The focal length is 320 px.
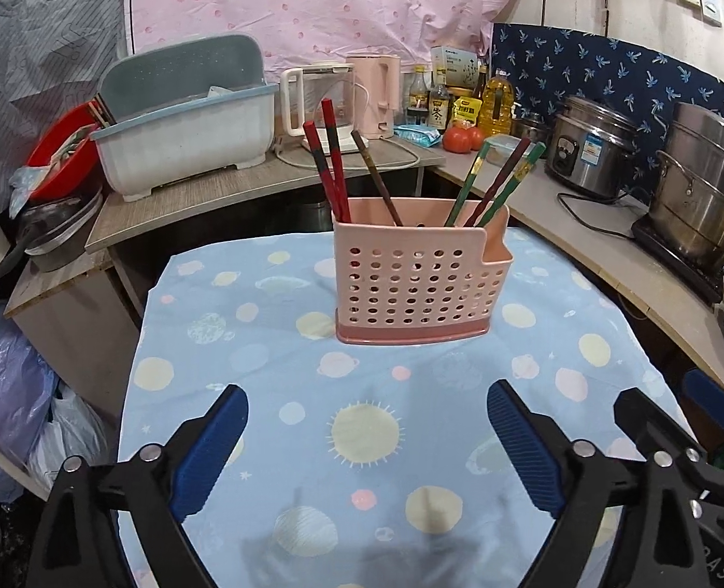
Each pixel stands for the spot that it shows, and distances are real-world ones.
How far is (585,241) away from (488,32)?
106.0cm

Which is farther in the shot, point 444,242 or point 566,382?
point 566,382

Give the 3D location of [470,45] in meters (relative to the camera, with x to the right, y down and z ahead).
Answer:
(0.441, -1.020, 0.960)

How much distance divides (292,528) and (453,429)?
172 mm

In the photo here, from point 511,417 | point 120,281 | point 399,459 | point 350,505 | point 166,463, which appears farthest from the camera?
point 120,281

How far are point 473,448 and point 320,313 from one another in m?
0.24

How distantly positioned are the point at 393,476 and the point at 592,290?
1.497 ft

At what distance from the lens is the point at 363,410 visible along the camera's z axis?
0.959 ft

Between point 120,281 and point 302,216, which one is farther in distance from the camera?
point 302,216

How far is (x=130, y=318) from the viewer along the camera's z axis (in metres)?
0.60

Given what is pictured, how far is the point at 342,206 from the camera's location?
0.846 feet

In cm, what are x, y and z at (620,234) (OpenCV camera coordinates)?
(57.2, -13.2, 52.7)

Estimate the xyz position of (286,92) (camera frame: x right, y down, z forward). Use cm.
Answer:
(-17.5, -46.4, 61.6)

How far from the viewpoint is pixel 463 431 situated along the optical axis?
27.3cm

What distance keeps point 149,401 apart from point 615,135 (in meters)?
1.06

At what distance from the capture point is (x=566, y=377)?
31.3 centimetres

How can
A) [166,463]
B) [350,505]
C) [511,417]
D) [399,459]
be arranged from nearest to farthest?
1. [166,463]
2. [511,417]
3. [350,505]
4. [399,459]

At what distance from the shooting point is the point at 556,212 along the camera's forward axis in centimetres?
59.2

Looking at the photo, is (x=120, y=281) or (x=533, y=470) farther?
(x=120, y=281)

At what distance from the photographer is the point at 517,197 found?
0.63 metres

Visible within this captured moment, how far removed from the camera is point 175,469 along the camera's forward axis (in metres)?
0.06

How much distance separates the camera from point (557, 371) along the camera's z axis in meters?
0.32

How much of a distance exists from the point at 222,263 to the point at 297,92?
1.498 ft
